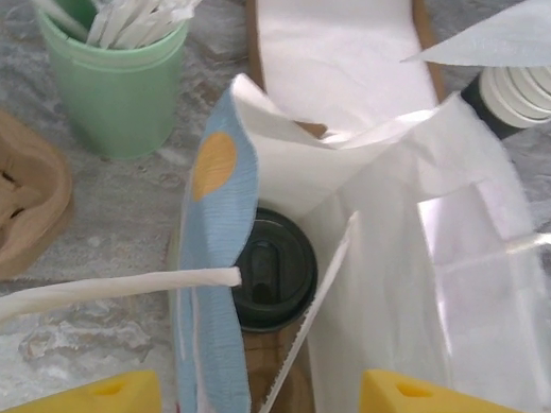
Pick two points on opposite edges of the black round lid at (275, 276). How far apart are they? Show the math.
True span: about 7.9 cm
Edges: (254, 330), (296, 225)
Span in the image = sqrt((296 - 254)^2 + (330 - 225)^2) = 113 px
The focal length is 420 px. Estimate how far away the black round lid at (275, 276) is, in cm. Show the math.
Distance from the camera = focal length * true span / span in the image = 420 * 7.9 / 113 = 29.4 cm
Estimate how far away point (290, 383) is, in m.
0.37
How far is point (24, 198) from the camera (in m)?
0.32
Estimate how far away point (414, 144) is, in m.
0.21
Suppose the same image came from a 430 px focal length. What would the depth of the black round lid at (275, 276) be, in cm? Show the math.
Distance from the camera = focal length * true span / span in the image = 430 * 7.9 / 113 = 30.1 cm
